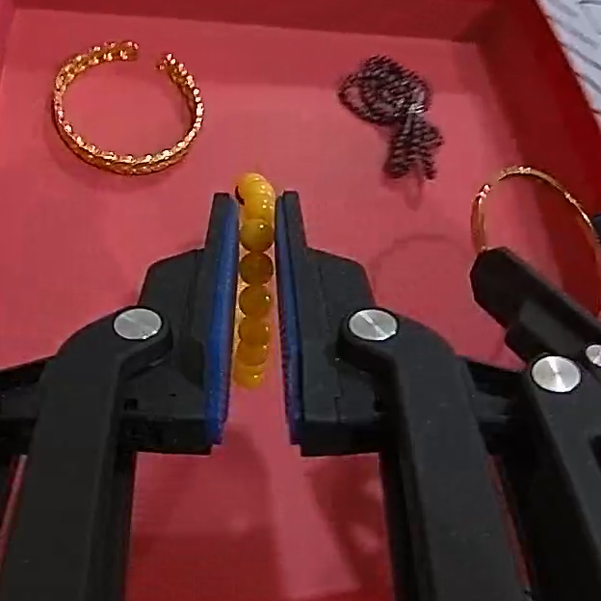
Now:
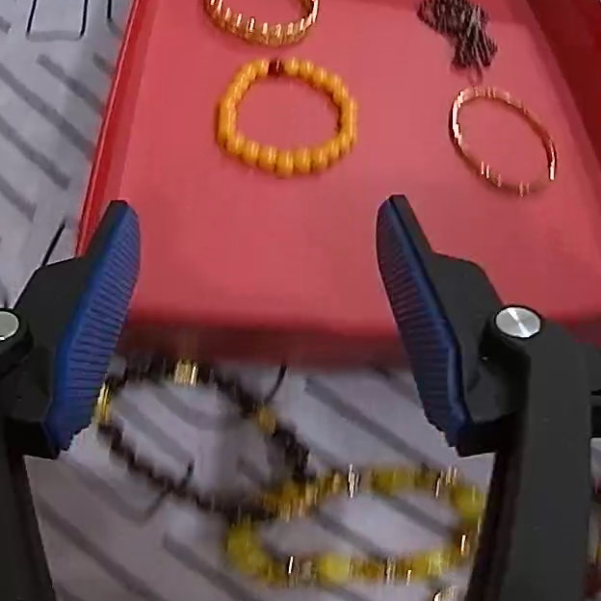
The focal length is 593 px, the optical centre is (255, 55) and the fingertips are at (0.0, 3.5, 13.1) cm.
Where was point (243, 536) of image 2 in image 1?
out of view
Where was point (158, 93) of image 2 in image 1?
out of view
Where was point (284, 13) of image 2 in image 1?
[159, 118]
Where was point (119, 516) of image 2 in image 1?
out of view
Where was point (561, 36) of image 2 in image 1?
[521, 107]
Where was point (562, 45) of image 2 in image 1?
[522, 119]
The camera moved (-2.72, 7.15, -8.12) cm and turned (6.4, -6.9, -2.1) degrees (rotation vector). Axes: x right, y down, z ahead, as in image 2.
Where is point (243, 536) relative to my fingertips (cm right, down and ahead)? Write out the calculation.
Match in image 1: out of view, so can't triangulate
Depth: about 13.7 cm
Right of the camera: about -0.4 cm
Down from the camera: about 14.7 cm
Offset = (right, down, depth) - fingertips = (-0.4, 14.7, 13.7) - (0.0, 3.5, 13.1) = (-0.4, 11.2, 0.6) cm
Would closing now pinch that exact spot? no
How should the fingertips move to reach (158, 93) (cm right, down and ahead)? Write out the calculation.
Match in image 1: out of view, so can't triangulate
Depth: about 25.9 cm
Right of the camera = (x - centre x) * depth / focal length = (158 - 255) * 25.9 / 593 = -4.2 cm
Down from the camera = (y - centre y) * depth / focal length = (93 - 55) * 25.9 / 593 = 1.7 cm
Offset = (right, down, depth) - fingertips = (-4.2, 1.7, 25.9) - (0.0, 3.5, 13.1) = (-4.2, -1.8, 12.8) cm
Would closing now pinch that exact spot? no
